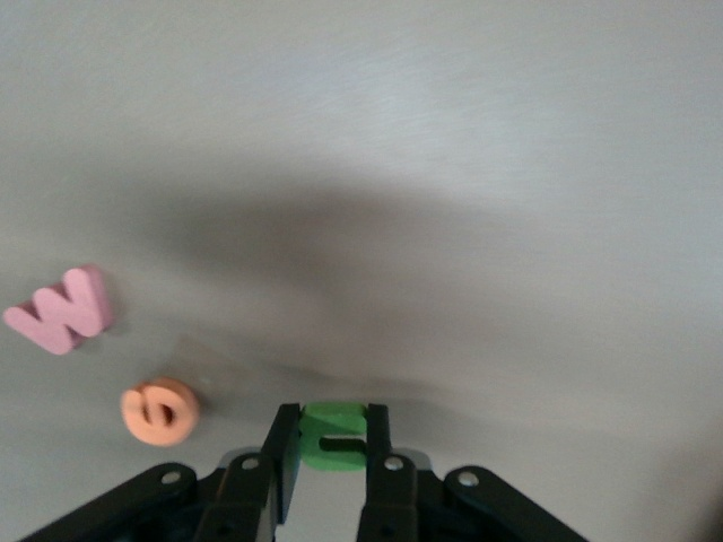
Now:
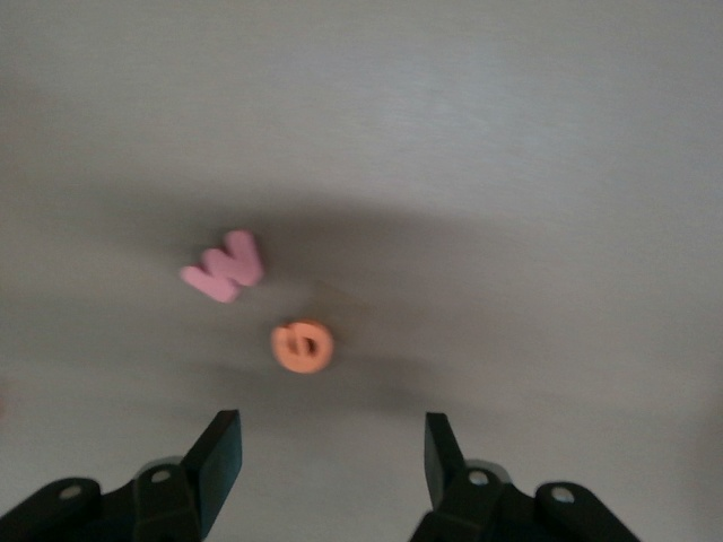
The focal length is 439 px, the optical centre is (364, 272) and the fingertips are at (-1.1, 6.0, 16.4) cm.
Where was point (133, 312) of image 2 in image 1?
out of view
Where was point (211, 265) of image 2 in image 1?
[43, 309]
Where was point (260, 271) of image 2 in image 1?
[107, 319]
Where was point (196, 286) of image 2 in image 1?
[23, 332]
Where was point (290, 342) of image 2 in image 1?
[143, 408]
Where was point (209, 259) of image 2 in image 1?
[41, 301]
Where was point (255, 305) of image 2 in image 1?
[103, 358]
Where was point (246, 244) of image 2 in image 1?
[90, 286]
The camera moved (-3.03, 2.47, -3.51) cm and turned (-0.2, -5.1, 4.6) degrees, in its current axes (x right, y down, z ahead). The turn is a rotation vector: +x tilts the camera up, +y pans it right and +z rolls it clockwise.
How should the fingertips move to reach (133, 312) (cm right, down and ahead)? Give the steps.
Match in image 1: out of view, so can't triangulate
Depth by eye ≈ 21.7 cm
Right of the camera = (x - centre x) * depth / focal length = (133 - 364) * 21.7 / 439 = -11.4 cm
Down from the camera = (y - centre y) * depth / focal length = (312 - 272) * 21.7 / 439 = 2.0 cm
From the fingertips = (right, down, depth) - fingertips = (-11.4, 2.0, 21.7) - (-1.1, 6.0, 16.4) = (-10.3, -4.0, 5.3) cm
Would the fingertips close on that exact spot? no
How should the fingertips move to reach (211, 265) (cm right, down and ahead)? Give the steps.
Match in image 1: (43, 309)
Lens distortion: small
Corrected for the turn = (43, 309) rotated by (0.2, 5.1, -4.6) degrees = (103, 328)
Shift in x = 103 - 211 = -108 px
Pixels from centre = 103 - 364 = -261 px
Depth = (focal length * move right - pixels from centre * move ahead) / shift = (439 * (-3.03) - (-261) * (-3.51)) / (-108) = (-1330.17 - 916.11) / (-108) = -2246.28 / (-108) = 20.8 cm
Right of the camera = (x - centre x) * depth / focal length = (211 - 364) * 20.8 / 439 = -7.2 cm
Down from the camera = (y - centre y) * depth / focal length = (265 - 272) * 20.8 / 439 = -0.3 cm
From the fingertips = (right, down, depth) - fingertips = (-7.2, -0.3, 20.8) - (-1.1, 6.0, 16.4) = (-6.1, -6.3, 4.4) cm
Would the fingertips close on that exact spot? no
